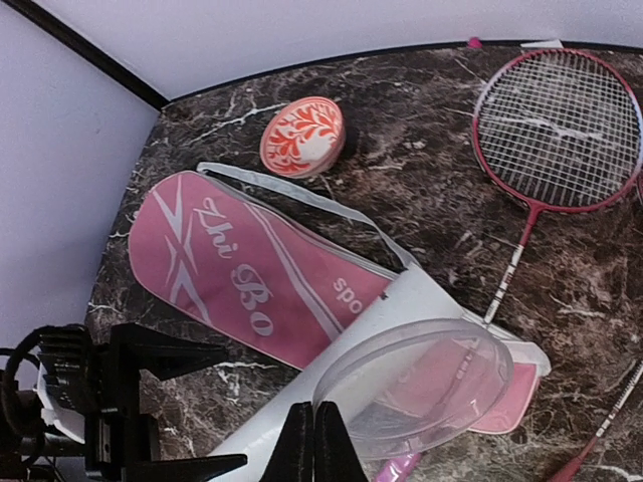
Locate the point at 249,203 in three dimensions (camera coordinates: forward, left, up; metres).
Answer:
(0.460, 0.085, 0.052)

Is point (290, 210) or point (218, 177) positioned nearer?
point (290, 210)

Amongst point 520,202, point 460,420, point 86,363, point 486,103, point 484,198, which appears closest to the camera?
point 460,420

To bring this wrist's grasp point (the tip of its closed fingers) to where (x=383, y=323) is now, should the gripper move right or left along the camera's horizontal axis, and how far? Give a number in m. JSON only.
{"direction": "right", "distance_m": 0.056}

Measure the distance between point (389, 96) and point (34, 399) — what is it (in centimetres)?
50.5

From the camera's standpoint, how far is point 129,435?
0.189 metres

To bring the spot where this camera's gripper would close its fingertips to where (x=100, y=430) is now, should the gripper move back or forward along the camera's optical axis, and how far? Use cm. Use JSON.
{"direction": "forward", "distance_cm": 7.9}

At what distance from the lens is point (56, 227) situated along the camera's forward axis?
619 mm

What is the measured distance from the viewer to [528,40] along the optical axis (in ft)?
1.192

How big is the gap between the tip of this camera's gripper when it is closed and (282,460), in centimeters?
3.1

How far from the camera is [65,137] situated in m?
0.615

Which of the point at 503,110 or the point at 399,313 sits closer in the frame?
the point at 399,313

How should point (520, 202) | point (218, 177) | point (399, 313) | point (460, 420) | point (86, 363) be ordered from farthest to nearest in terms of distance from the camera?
point (218, 177) > point (520, 202) > point (399, 313) > point (86, 363) > point (460, 420)

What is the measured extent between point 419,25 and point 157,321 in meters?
0.617

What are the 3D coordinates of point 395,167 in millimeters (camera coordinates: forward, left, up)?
(391, -98, 88)

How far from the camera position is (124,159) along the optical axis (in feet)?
2.470

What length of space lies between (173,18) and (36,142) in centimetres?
39.4

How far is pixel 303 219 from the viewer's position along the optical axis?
43.1cm

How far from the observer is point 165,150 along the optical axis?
0.676 metres

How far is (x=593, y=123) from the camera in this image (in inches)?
11.02

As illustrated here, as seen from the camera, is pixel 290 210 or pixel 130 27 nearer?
pixel 290 210

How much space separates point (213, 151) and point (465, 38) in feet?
1.497

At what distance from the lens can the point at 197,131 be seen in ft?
2.079

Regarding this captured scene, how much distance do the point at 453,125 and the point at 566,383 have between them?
0.304 metres

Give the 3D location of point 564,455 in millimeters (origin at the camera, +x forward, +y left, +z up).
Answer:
(208, -224, -190)

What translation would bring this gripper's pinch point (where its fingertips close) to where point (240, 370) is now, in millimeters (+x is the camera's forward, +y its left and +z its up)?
(311, 90, -108)

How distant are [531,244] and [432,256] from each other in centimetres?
10.4
